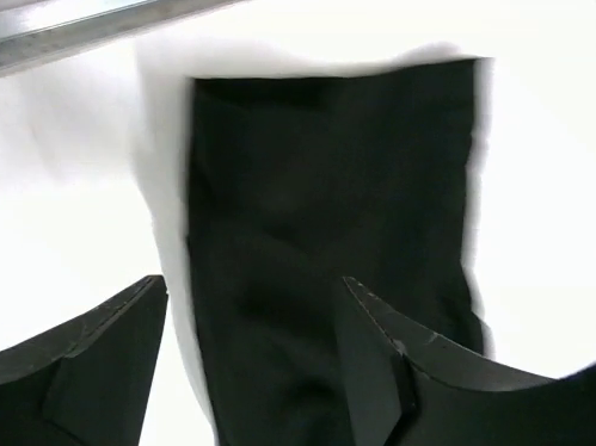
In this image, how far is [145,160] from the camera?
0.206 metres

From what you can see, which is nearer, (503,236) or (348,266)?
(348,266)

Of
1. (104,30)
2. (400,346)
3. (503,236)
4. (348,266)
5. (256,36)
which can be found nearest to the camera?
(400,346)

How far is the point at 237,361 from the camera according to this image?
0.807 feet

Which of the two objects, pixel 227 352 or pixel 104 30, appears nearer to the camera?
pixel 104 30

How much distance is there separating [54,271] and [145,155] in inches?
2.49

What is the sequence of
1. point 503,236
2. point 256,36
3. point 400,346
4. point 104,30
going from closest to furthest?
point 400,346 < point 104,30 < point 256,36 < point 503,236

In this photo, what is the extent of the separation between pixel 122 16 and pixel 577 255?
43.8 cm

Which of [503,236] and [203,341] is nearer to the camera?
[203,341]

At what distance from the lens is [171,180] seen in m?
0.214

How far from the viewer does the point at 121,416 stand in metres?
0.100

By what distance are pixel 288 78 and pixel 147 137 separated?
7.8 cm

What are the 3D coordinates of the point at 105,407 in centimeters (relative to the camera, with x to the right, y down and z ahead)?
(-3.8, 3.7, 9.0)

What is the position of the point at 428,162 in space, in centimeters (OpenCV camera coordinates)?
(7.9, -3.7, 28.9)

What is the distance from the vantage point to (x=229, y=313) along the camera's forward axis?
0.238m

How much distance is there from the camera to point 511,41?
33.1 centimetres

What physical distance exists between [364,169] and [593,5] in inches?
9.99

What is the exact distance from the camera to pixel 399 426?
78 mm

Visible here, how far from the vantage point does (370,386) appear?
0.325 feet

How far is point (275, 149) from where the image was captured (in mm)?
235

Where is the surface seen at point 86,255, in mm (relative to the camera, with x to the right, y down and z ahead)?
(-93, 14, 200)

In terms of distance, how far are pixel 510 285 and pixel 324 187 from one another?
22.5 centimetres

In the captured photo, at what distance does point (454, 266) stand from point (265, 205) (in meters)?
0.163
